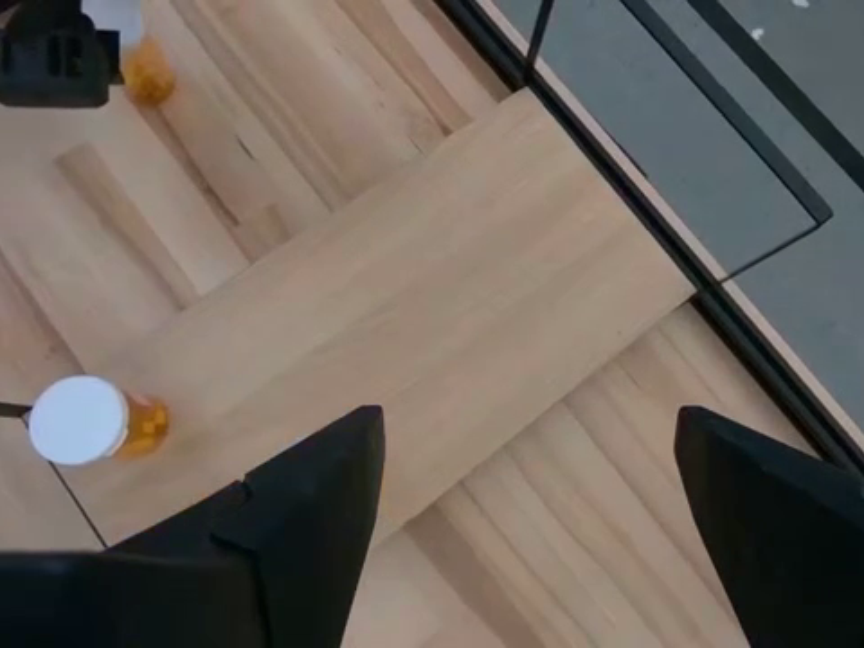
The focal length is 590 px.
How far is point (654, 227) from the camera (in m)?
0.45
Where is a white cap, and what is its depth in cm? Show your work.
Pixel: (80, 414)
Opposite edges: (29, 421), (126, 421)
Size in pixels = 126 - 29 = 97 px
True size: about 4.7 cm
Distance = focal length * true size / size in pixels = 590 * 4.7 / 97 = 28.6 cm
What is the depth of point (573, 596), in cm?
40.8
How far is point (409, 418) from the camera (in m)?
0.38
